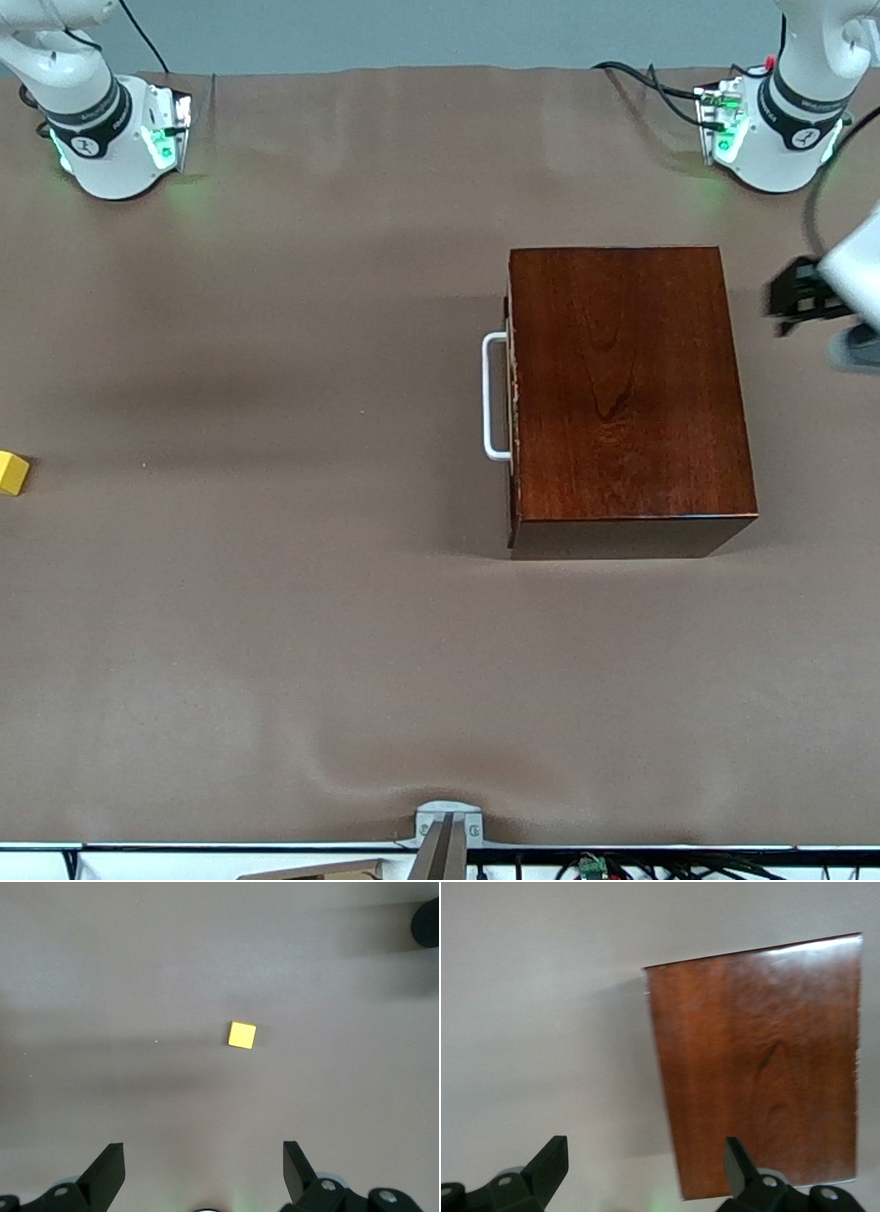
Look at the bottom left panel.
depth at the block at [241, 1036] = 0.569 metres
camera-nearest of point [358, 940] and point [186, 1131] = point [358, 940]
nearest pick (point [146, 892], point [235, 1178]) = point [146, 892]
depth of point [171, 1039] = 0.624 metres
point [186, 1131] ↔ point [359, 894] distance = 0.653 metres
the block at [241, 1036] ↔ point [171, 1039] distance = 0.164 metres
